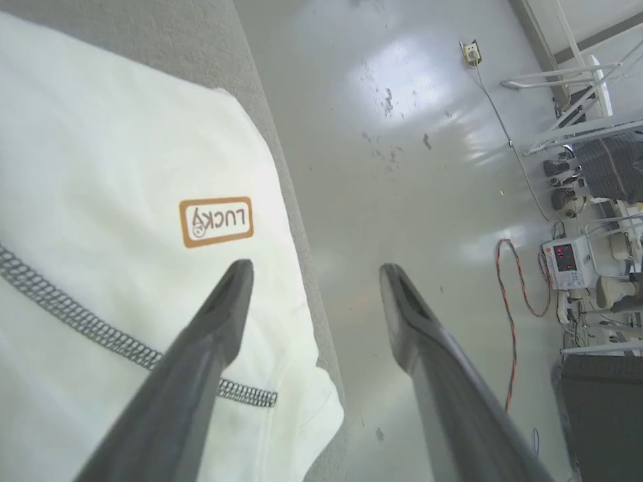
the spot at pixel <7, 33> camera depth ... 5.2 in
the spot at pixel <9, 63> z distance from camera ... 5.1 in
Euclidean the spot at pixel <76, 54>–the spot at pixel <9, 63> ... 1.2 in
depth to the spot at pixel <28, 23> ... 5.5 in
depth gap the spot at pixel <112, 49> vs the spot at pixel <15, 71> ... 1.4 in
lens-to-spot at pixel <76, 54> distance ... 6.0 in
